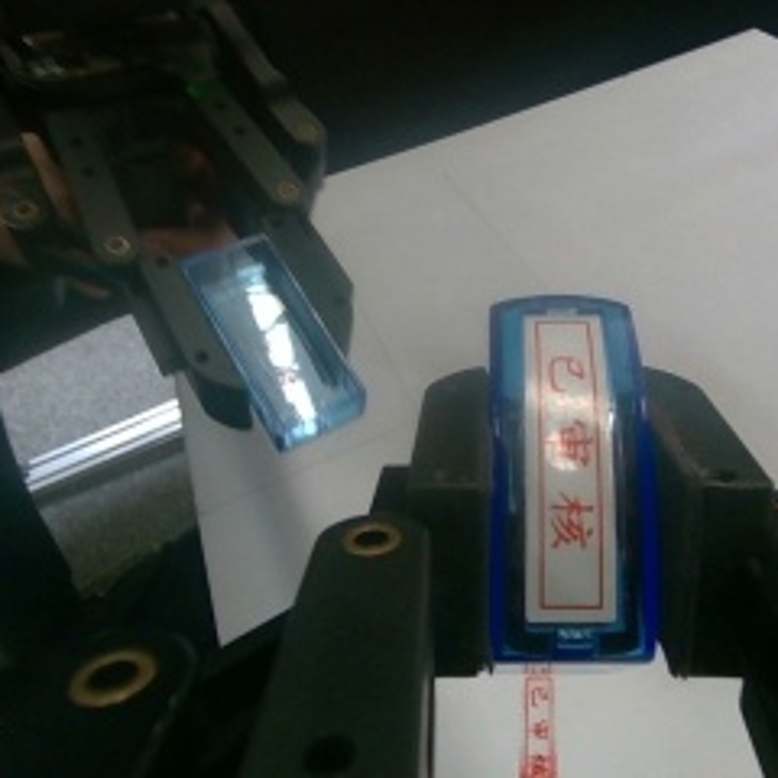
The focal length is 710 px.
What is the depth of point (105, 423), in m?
1.373
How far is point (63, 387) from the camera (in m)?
1.461
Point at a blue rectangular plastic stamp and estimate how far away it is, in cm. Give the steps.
Location: (306, 397)
Endpoints: (231, 359), (315, 317)
Size in pixels = √((315 − 231)² + (359 − 317)²) = 94 px
Physical size ≈ 2.2 cm
Distance = focal length × physical size / size in pixels = 710 × 2.2 / 94 = 16.6 cm
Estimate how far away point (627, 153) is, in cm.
46.2
